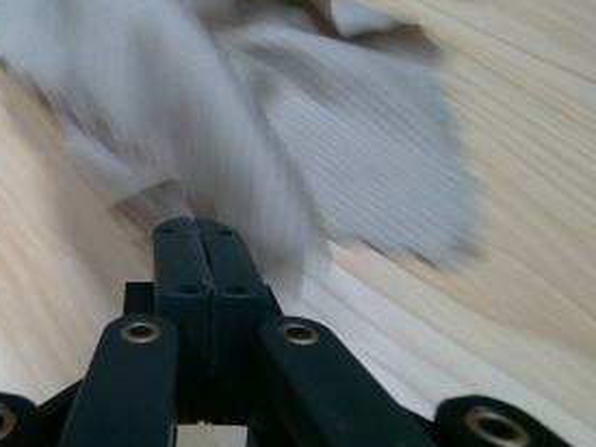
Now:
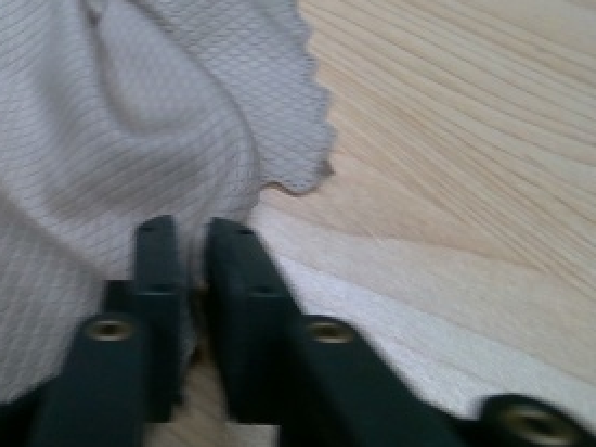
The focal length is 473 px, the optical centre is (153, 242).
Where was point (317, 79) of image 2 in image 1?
[472, 169]
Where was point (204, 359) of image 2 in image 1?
hidden
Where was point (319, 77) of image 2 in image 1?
[476, 168]
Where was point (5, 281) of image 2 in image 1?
hidden
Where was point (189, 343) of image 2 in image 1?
hidden
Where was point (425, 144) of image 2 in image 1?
[582, 254]
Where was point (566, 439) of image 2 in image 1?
on the gripper
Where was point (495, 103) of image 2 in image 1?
out of view
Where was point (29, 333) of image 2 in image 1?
hidden
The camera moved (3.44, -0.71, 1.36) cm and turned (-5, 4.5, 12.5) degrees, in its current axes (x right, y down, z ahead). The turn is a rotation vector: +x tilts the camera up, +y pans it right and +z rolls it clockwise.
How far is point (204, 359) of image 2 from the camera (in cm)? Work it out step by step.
In image 1: hidden, so can't triangulate
Depth by eye ≈ 9.3 cm
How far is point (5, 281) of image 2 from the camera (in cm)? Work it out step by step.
In image 1: hidden, so can't triangulate
Depth by eye ≈ 9.3 cm
